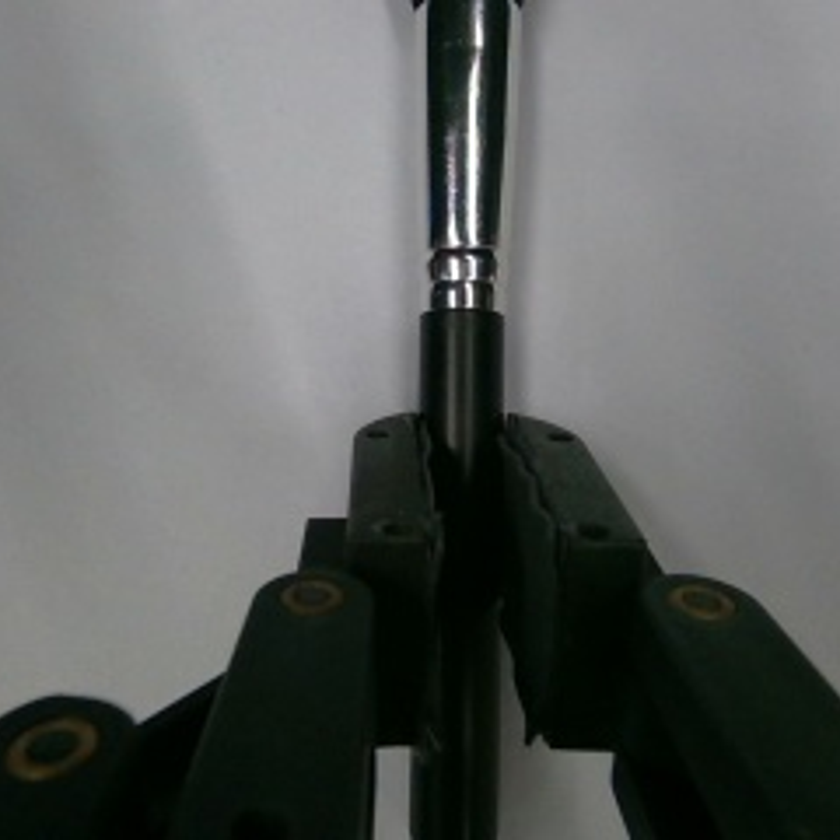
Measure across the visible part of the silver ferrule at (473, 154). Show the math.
Real size ≈ 1.0 cm
Edge pixels: (428, 154), (509, 154)
Apparent size = 509 − 428 = 81 px
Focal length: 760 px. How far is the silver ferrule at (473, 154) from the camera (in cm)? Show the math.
Distance = focal length × real size ÷ apparent size = 760 × 1.0 ÷ 81 = 9.4 cm
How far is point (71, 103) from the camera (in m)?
0.125
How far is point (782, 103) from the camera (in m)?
0.118
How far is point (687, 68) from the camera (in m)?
0.119
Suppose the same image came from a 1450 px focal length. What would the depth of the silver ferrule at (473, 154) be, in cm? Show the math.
Distance = focal length × real size ÷ apparent size = 1450 × 1.0 ÷ 81 = 17.9 cm
